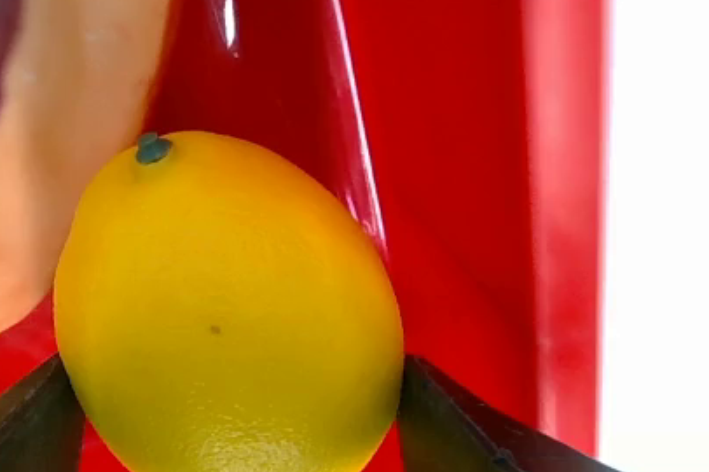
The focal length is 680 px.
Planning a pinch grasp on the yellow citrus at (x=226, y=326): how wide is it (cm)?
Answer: Roughly 7.5 cm
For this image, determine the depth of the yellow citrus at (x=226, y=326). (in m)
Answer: Roughly 0.116 m
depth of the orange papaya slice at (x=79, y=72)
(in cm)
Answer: Roughly 13.5 cm
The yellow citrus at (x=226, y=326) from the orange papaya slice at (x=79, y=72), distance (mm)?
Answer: Roughly 61 mm
